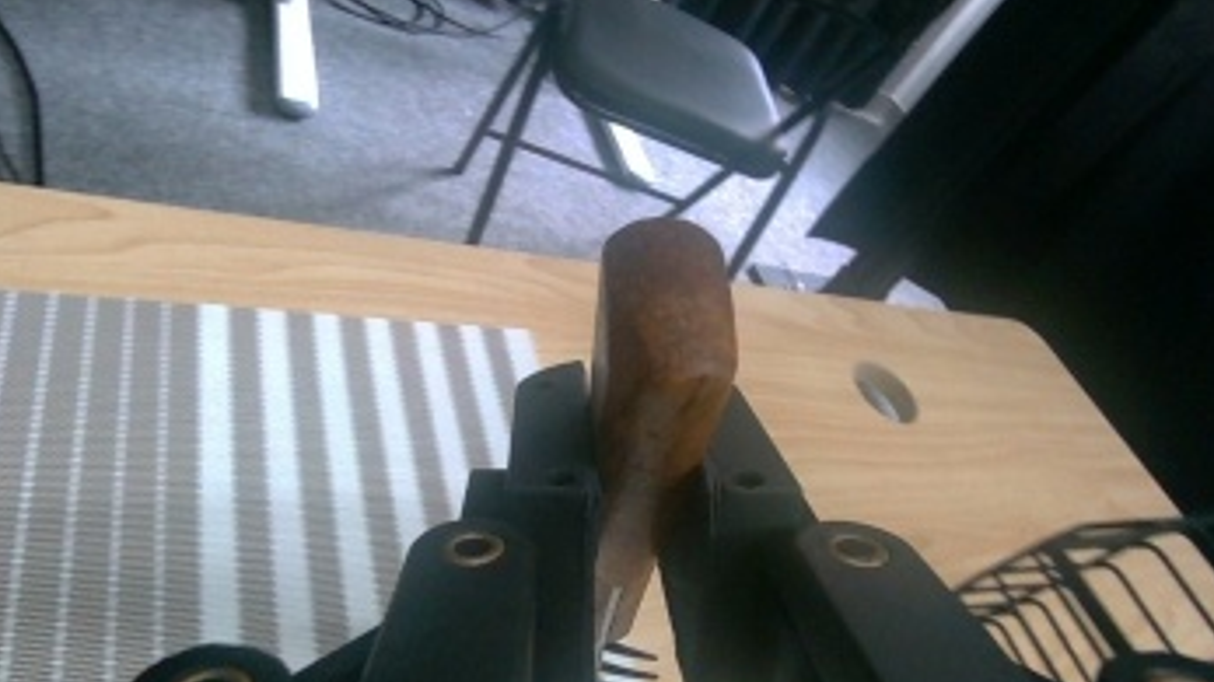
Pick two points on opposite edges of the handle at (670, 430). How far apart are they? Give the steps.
Physical span ~ 1.3 cm
Opposite edges: (596, 430), (715, 430)
Span in pixels = 715 - 596 = 119 px
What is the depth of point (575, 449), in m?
0.086
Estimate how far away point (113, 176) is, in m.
1.146
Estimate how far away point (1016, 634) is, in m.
0.388
